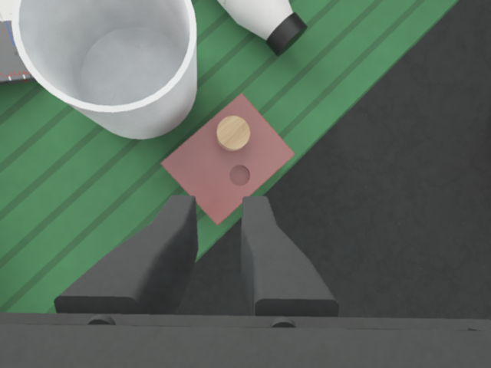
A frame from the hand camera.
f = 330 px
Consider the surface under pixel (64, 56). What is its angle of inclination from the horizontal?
Approximately 90°
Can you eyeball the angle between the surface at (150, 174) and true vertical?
Approximately 90°
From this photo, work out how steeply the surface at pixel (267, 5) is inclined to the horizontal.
Approximately 26°
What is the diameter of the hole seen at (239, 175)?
Approximately 1.4cm
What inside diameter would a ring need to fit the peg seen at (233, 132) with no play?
Approximately 2.1cm
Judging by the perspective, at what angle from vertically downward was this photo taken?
Approximately 8°
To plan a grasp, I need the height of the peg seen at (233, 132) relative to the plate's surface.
Approximately 1.0cm
